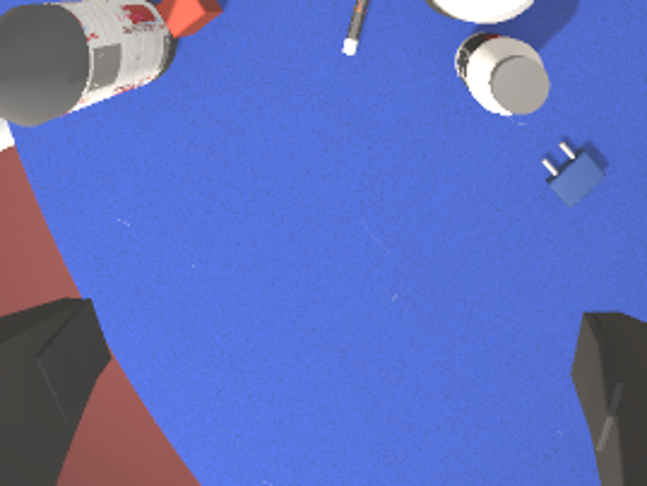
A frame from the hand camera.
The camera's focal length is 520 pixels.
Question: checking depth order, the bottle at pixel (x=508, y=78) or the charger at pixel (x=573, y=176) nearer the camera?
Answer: The bottle.

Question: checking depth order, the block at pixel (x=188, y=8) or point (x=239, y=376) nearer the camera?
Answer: The block at pixel (x=188, y=8).

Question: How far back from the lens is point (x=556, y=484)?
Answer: 53.6 cm.

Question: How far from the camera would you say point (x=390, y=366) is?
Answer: 48.3 cm.

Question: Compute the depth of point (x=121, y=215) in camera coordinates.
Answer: 45.5 cm.

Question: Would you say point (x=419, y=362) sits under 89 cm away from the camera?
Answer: Yes.

